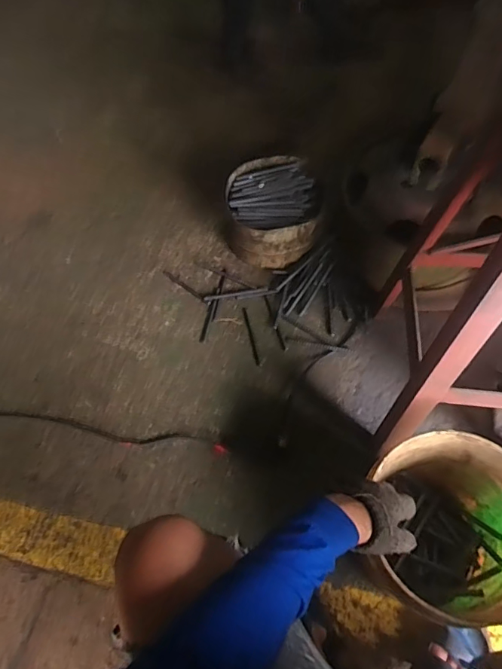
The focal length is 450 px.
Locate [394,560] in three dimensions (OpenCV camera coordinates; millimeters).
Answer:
(281, 443, 888)

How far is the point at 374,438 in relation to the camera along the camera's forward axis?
1.068m

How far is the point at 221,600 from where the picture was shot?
452 mm

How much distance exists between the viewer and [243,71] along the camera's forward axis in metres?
1.739

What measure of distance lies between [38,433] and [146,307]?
43.7 centimetres

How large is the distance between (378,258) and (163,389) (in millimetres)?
674

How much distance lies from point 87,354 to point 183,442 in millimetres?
384

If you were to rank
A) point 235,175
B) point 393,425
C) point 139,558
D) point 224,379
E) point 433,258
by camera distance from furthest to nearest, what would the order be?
point 235,175 → point 224,379 → point 433,258 → point 393,425 → point 139,558

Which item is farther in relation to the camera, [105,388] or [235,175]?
[235,175]

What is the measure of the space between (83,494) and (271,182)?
963mm

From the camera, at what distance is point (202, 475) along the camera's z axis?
42.45 inches

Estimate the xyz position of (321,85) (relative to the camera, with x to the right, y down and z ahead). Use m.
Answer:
(0.277, -0.980, 1.786)

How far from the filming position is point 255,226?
1.264 m

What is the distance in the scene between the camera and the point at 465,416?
3.599ft

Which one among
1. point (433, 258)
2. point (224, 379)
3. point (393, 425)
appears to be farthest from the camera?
point (224, 379)

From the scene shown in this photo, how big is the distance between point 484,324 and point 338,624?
687 mm

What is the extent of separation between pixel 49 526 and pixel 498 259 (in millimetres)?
1044

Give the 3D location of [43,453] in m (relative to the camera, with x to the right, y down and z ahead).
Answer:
(-0.507, 0.292, 1.108)

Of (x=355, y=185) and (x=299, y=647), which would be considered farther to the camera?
(x=355, y=185)

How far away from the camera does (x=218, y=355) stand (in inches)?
48.43

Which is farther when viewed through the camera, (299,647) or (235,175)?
(235,175)

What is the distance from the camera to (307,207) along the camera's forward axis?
4.220ft

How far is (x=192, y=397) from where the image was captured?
116.8 centimetres
